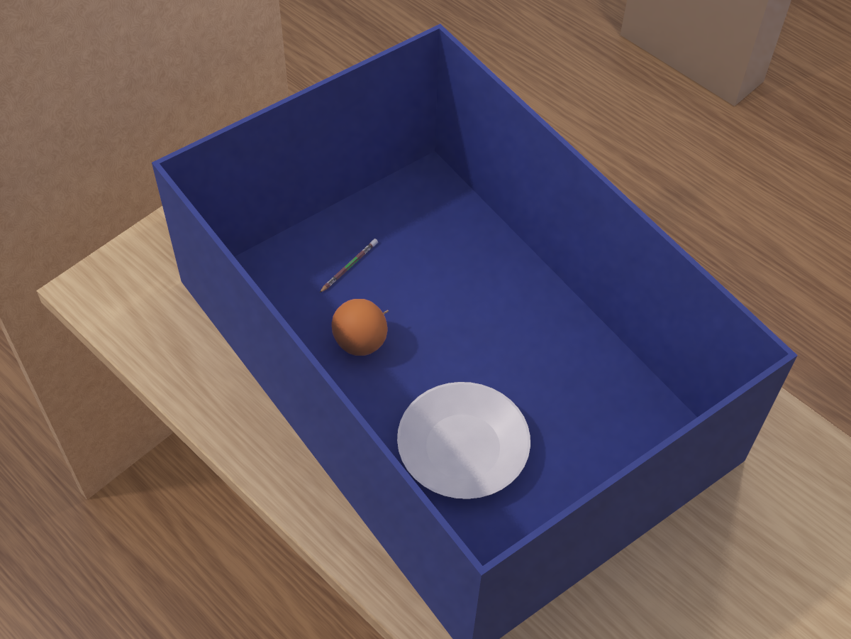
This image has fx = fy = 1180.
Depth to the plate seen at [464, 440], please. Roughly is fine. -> I'd estimate 4 ft.
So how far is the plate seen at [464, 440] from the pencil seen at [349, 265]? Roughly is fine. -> Estimated: 1 ft.
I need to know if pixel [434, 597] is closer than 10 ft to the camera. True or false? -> True.
